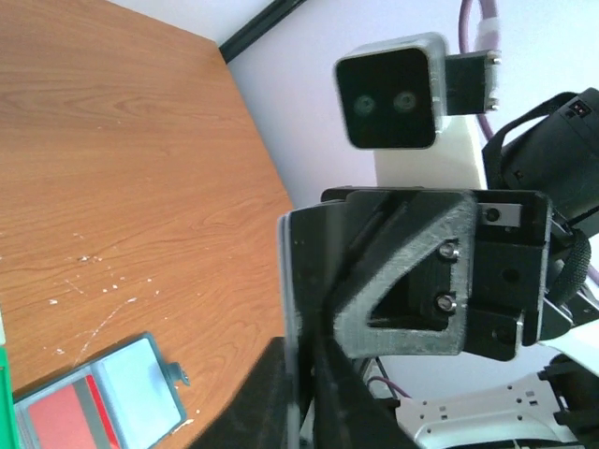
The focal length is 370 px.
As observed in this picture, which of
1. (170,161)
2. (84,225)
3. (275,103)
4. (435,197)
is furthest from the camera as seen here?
(275,103)

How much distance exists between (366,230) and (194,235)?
434mm

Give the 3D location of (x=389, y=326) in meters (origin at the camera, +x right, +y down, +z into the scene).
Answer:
(0.033, 0.035, 0.128)

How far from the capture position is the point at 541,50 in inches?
24.64

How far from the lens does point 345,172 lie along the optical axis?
2.660ft

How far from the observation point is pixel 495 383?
76.0 cm

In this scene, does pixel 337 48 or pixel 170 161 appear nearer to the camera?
pixel 170 161

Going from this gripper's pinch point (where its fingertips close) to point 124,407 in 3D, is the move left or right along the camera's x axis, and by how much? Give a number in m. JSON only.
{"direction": "left", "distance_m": 0.166}

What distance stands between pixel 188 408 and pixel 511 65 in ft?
2.45

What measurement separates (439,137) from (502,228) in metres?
0.05

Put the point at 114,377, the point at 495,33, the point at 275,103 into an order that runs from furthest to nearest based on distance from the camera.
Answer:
1. the point at 275,103
2. the point at 114,377
3. the point at 495,33

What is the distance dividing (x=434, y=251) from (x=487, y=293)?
0.03m

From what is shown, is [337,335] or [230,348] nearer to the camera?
[337,335]

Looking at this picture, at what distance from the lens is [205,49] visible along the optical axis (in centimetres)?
77.1

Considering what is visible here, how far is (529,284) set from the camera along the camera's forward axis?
14.4 centimetres

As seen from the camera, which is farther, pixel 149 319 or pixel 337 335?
pixel 149 319

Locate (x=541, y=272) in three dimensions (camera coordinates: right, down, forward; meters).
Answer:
(0.096, 0.018, 0.141)

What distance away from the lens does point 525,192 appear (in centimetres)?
14.3

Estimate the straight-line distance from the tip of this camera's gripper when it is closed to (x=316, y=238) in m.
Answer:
0.03

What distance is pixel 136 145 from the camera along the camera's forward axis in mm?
507

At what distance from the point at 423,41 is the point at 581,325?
0.789 ft

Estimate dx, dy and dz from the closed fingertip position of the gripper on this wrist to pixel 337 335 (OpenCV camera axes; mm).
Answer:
(10, -4, 9)

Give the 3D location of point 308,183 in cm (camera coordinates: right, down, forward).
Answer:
(2.7, -9.7, 85.2)

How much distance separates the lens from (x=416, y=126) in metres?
0.15

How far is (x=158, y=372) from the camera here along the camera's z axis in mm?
390

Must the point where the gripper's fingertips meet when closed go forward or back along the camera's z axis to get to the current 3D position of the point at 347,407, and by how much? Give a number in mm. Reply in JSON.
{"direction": "back", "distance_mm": 36}

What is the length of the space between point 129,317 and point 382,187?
1.120 ft
